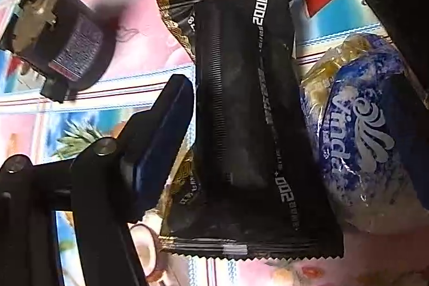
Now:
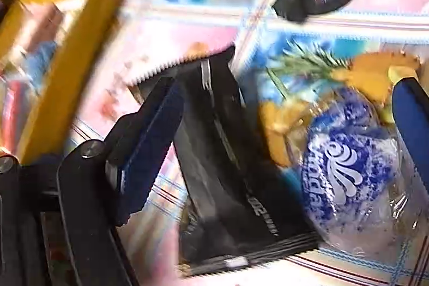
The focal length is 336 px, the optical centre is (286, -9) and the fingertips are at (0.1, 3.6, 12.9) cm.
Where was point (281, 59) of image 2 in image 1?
[64, 140]
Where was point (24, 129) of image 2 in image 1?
out of view
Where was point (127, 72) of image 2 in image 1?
out of view
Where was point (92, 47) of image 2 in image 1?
out of view
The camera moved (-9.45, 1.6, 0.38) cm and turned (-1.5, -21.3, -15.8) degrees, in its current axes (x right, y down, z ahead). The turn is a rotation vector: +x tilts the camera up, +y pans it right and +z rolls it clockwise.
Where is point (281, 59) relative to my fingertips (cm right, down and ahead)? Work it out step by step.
In image 1: (64, 140)
Lens distortion: too large to triangulate
Estimated depth ≈ 21.9 cm
Right of the camera = (x - centre x) * depth / focal length = (281 - 286) * 21.9 / 336 = -0.3 cm
Down from the camera = (y - centre y) * depth / focal length = (59 - (-9)) * 21.9 / 336 = 4.4 cm
From the fingertips = (right, down, depth) - fingertips = (-0.3, 4.4, 21.9) - (0.1, 3.6, 12.9) = (-0.4, 0.8, 9.0) cm
Would closing now pinch that exact spot? no
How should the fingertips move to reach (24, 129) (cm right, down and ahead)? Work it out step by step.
In image 1: out of view, so can't triangulate
Estimated depth ≈ 21.3 cm
Right of the camera ≈ -23.5 cm
Down from the camera ≈ 12.4 cm
From the fingertips = (right, down, depth) - fingertips = (-23.5, 12.4, 21.3) - (0.1, 3.6, 12.9) = (-23.6, 8.8, 8.4) cm
Would closing now pinch that exact spot? no
